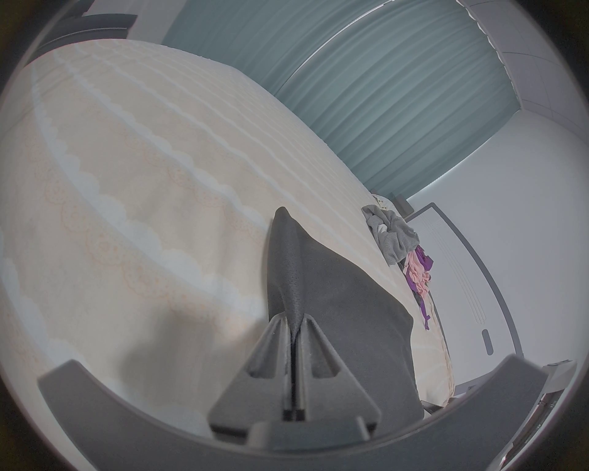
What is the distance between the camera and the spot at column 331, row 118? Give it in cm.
The spot at column 331, row 118 is at a depth of 118.2 centimeters.

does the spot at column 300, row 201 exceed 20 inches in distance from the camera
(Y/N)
N.

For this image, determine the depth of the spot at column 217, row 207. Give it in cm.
The distance from the camera to the spot at column 217, row 207 is 12.3 centimeters.

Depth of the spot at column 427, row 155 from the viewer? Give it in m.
Relative to the camera, the spot at column 427, row 155 sits at a depth of 1.203 meters.

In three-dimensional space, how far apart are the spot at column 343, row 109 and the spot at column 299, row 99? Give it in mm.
From the spot at column 343, row 109 to the spot at column 299, row 99 it is 387 millimeters.

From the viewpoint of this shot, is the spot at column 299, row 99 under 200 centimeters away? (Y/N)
Y.

